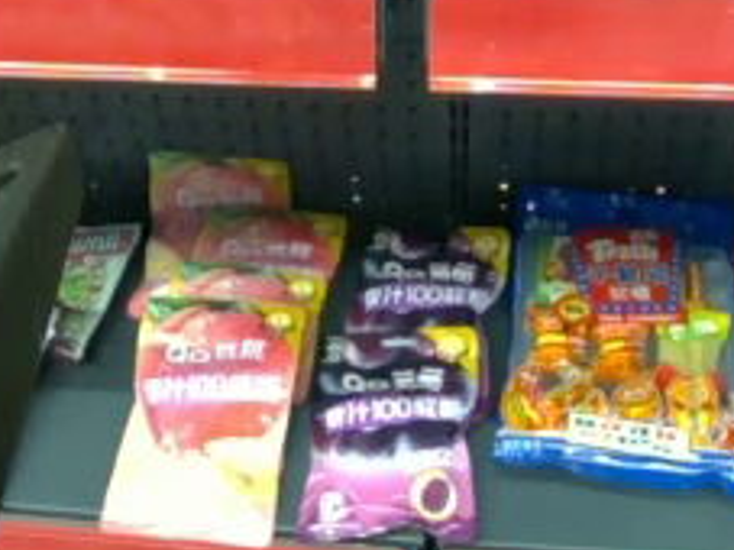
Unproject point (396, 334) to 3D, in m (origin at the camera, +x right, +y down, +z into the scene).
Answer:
(0.024, 0.041, 0.734)

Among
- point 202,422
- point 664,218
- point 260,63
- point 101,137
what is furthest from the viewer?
point 101,137

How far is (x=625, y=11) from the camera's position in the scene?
13.54 inches

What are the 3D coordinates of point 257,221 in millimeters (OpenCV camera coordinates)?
(-79, -41, 814)

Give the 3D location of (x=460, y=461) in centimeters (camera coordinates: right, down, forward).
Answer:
(6.1, 11.5, 66.4)

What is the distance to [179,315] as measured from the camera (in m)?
0.732

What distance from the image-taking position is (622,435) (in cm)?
65.2

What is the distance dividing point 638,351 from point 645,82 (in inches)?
14.42

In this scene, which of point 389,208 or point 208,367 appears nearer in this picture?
point 208,367

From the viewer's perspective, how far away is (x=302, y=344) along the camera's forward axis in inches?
28.07

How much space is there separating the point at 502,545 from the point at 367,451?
101 mm

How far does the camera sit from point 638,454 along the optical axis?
2.117 feet

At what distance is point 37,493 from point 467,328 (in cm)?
29.5

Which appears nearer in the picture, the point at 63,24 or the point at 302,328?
the point at 63,24

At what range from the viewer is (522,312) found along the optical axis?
2.352 feet

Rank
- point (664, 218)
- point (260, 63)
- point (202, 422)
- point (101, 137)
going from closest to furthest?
point (260, 63) < point (202, 422) < point (664, 218) < point (101, 137)

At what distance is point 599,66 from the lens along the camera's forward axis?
35.2 cm

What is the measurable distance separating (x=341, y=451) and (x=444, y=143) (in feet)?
0.816

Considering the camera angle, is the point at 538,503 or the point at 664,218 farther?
the point at 664,218

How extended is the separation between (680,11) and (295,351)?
0.412 meters

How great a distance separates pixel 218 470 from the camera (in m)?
0.672

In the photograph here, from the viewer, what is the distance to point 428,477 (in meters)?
0.658
